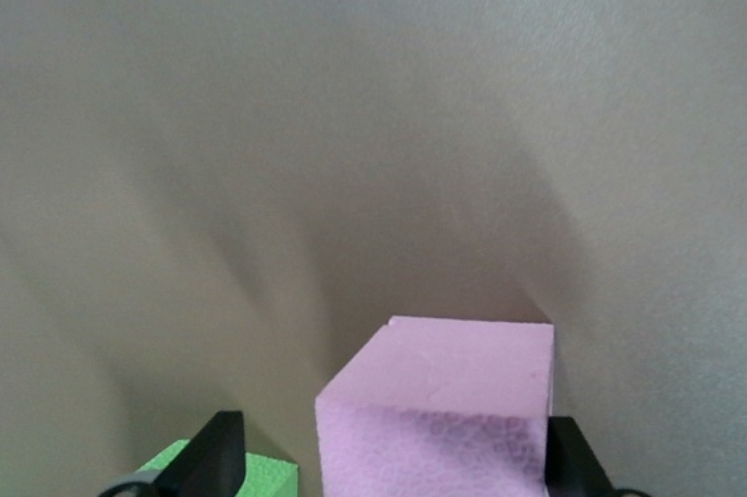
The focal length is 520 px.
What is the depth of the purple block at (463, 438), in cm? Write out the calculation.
True span ~ 5.9 cm
Edge pixels: (319, 438), (544, 438)
Span in pixels = 544 - 319 = 225 px
Distance = focal length * true span / span in pixels = 520 * 5.9 / 225 = 13.6 cm
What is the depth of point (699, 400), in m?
0.174
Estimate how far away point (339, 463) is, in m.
0.137
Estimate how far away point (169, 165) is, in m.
0.207
